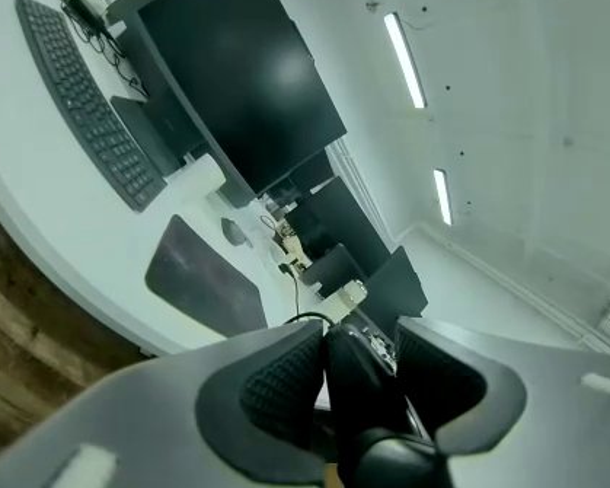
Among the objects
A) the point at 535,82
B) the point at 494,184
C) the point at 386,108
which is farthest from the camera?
the point at 386,108

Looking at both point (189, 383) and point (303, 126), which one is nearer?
point (189, 383)

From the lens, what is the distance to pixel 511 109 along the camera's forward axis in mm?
1479

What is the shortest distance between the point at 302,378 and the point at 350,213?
1097 mm

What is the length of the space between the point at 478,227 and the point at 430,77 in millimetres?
2860

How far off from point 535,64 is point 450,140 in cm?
173.4

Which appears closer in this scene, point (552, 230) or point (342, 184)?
point (342, 184)

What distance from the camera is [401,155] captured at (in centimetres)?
371.1

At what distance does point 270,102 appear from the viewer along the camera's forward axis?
46.1 cm

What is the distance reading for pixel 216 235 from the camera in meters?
0.531

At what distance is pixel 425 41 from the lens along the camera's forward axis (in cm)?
180.3

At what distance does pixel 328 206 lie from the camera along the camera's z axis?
3.655ft

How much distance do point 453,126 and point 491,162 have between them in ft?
2.582

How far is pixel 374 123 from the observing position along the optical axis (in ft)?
10.713

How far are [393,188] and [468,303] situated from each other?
2.643 metres

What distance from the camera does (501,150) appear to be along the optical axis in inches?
77.09

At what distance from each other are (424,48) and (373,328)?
3298mm

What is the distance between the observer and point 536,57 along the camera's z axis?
33.63 inches

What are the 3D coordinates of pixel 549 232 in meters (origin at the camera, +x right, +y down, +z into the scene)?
(3.389, -0.031, 1.917)

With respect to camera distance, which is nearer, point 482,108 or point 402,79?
point 482,108

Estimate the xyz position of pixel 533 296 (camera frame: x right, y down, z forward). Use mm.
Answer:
(3750, 1077, 2478)

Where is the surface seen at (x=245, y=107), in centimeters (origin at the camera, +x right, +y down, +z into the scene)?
(-14.9, -30.4, 45.1)

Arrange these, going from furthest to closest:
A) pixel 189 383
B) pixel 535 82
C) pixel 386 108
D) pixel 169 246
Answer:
pixel 386 108 > pixel 535 82 > pixel 169 246 > pixel 189 383
